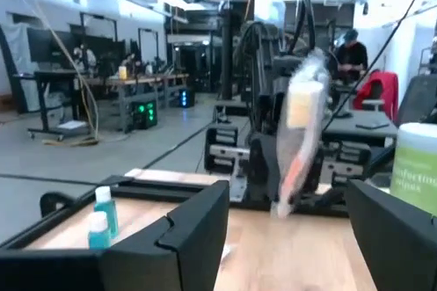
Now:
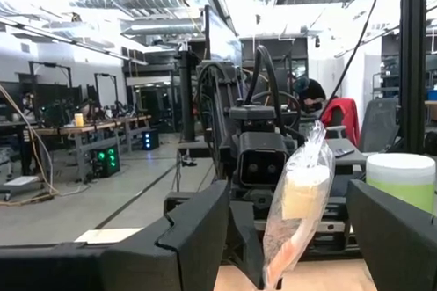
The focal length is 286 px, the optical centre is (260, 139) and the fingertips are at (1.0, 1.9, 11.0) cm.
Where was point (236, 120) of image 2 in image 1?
[277, 68]
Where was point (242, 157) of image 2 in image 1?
[276, 99]
